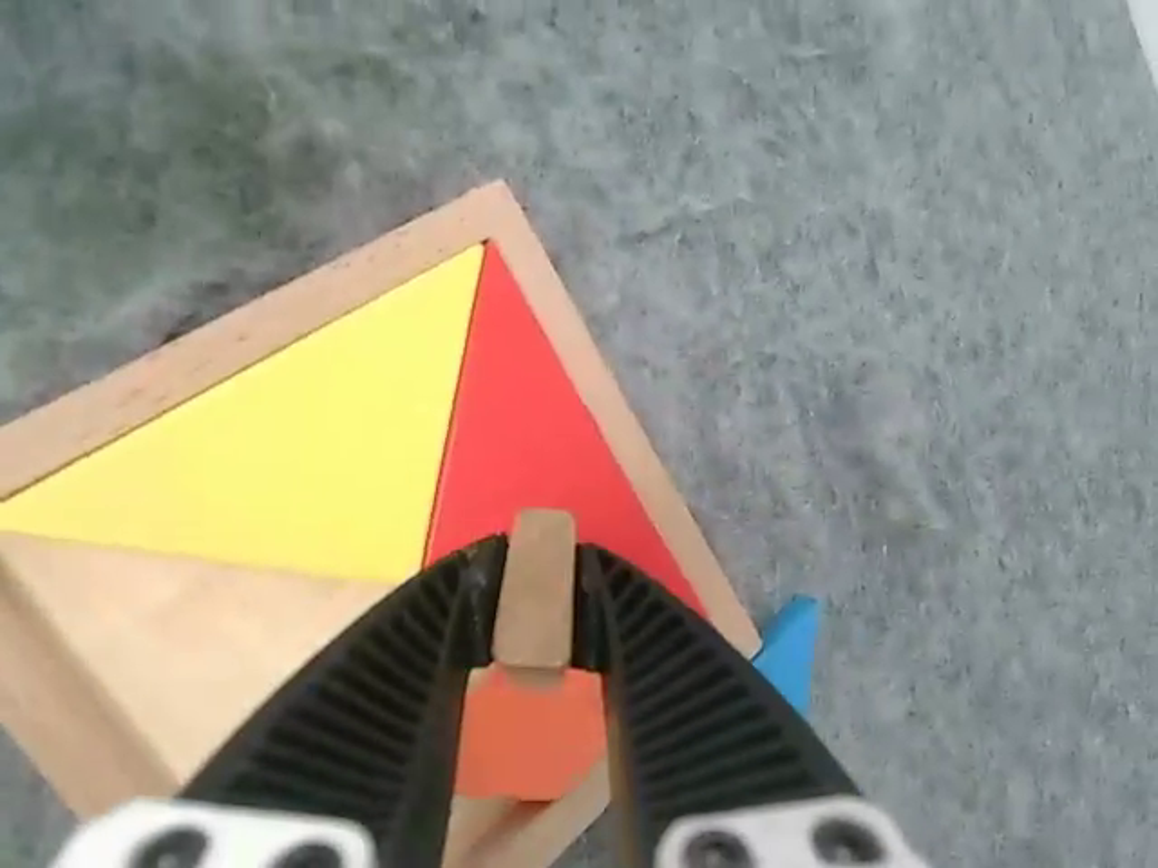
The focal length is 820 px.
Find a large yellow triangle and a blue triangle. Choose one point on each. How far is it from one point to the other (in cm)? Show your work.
Large yellow triangle: at (299, 469), depth ≈ 14.9 cm
Blue triangle: at (786, 655), depth ≈ 20.3 cm
Gap across the image ≈ 11.3 cm
Depth gap = 20.3 − 14.9 = 5.4 cm
Straight-line distance = √(gap across the image² + depth gap²) = √(11.3² + 5.4²) = 12.5 cm
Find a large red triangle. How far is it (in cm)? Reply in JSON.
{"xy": [525, 443], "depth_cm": 17.0}
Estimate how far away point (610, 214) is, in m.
0.20
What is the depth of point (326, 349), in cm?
15.2
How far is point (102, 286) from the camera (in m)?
0.15
